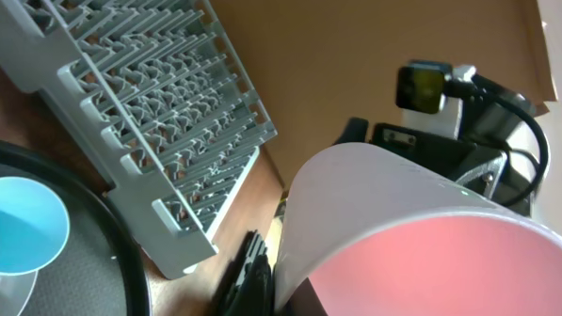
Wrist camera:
Q1. Q: distance between point (162, 195) and point (100, 23), in inches? Roughly is fine.
A1. 11 in

Q2. Point (43, 252) is how far from point (481, 208), in inches? Roughly is fine.
A2. 12 in

Q3. Depth to point (327, 125), please. I need it in inches. Roughly is fine.
A3. 34 in

Q4. What is the true 3D distance from point (327, 125) to point (222, 284), in inches? Roughly is fine.
A4. 20 in

Q5. What's the z-distance of point (407, 178) from the camera, in inches? Roughly is fine.
A5. 4 in

Q6. Can you tell how far point (222, 284) is from the camera, in inches? Roughly is fine.
A6. 22 in

